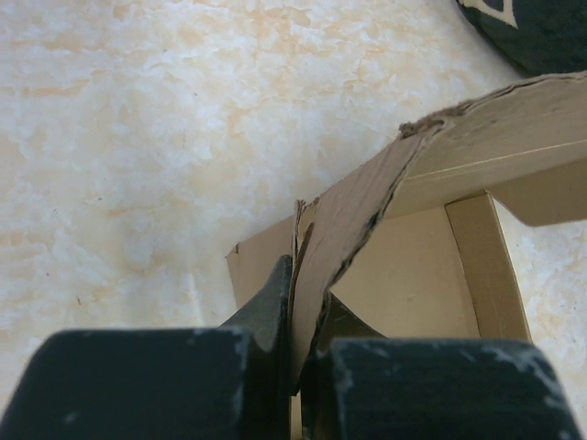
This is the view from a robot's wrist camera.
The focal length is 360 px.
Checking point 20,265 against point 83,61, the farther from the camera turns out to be point 83,61.
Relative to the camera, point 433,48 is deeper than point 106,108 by 0.139 meters.
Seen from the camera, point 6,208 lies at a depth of 0.304 meters.
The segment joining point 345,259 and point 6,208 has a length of 0.344 meters.
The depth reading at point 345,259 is 0.080 meters.
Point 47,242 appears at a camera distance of 0.306 meters.
